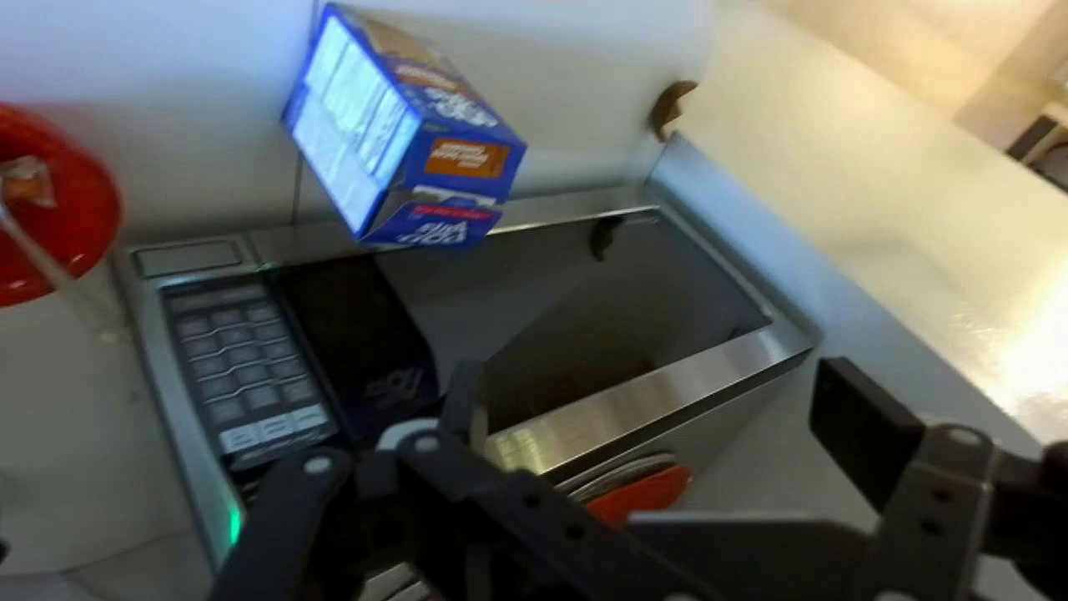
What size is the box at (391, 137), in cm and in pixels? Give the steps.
Physical size: about 16.9 cm
Opposite edges: (290, 98), (511, 184)
Size in the image = sqrt((511 - 290)^2 + (184 - 98)^2) = 237 px
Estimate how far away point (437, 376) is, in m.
0.45
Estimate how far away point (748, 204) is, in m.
0.67
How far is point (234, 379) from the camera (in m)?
0.39
